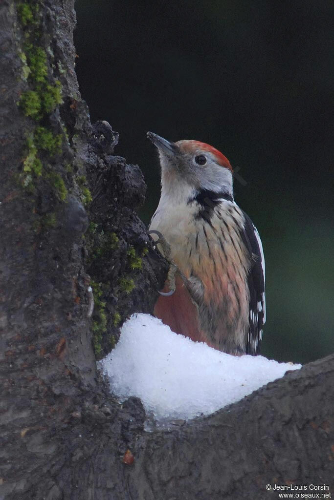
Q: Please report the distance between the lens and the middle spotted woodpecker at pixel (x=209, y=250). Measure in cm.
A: 42.5
